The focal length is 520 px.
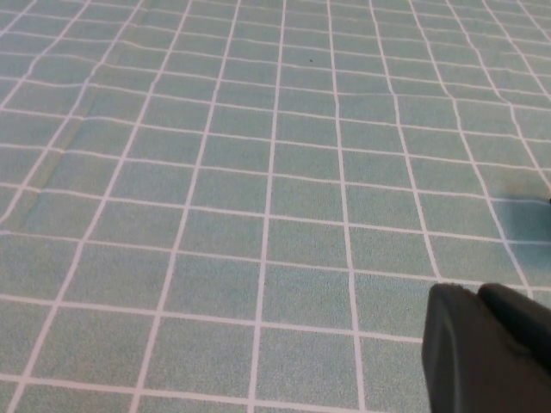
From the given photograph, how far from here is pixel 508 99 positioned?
435 millimetres

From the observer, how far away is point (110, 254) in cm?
28.1

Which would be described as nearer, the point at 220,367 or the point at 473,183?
the point at 220,367

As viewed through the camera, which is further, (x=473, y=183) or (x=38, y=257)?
(x=473, y=183)

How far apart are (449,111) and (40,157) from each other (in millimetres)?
303

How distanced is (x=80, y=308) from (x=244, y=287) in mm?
81

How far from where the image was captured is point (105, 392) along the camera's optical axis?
22.5 cm

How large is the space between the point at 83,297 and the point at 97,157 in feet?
0.374

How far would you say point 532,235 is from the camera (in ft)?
1.037

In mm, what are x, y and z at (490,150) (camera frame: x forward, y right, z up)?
(379, 158, 46)

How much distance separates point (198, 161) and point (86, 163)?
7.1cm

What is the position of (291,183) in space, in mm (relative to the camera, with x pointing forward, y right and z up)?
(335, 13, 19)

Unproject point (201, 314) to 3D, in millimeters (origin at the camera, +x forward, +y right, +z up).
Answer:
(257, -35, -50)

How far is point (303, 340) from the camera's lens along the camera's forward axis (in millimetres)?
251

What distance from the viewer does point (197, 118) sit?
1.250 ft

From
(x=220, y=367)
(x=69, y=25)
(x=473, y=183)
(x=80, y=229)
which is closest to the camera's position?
(x=220, y=367)

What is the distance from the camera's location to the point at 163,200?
12.40 inches

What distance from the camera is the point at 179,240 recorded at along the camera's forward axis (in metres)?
0.292

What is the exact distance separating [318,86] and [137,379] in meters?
0.284

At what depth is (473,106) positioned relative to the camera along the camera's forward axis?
1.387 feet

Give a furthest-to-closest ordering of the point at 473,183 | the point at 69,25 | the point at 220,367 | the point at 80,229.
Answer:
the point at 69,25
the point at 473,183
the point at 80,229
the point at 220,367

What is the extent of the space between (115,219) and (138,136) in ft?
0.272

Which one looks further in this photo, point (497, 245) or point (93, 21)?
point (93, 21)
